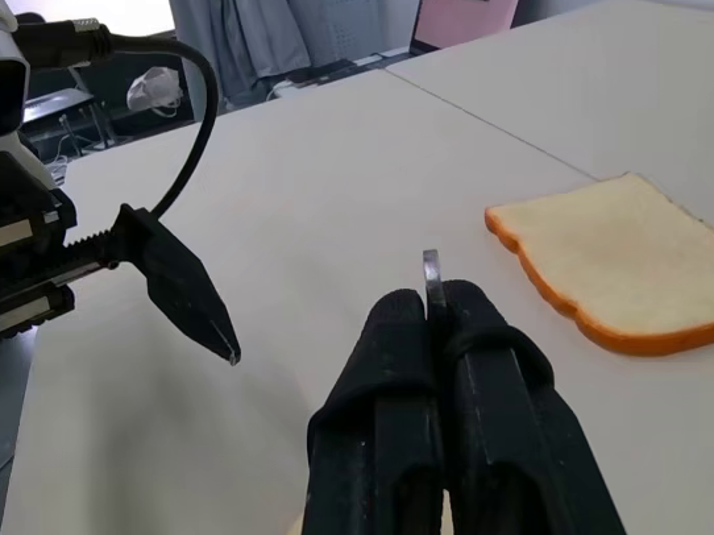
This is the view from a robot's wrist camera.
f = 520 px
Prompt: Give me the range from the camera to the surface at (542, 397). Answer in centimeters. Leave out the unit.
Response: 6.7

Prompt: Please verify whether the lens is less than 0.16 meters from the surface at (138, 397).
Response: Nope

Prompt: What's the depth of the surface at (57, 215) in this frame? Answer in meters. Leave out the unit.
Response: 0.176

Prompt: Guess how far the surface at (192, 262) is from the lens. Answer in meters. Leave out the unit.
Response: 0.186

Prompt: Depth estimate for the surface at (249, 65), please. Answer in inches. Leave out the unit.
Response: 51.9

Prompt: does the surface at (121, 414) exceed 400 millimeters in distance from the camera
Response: Nope

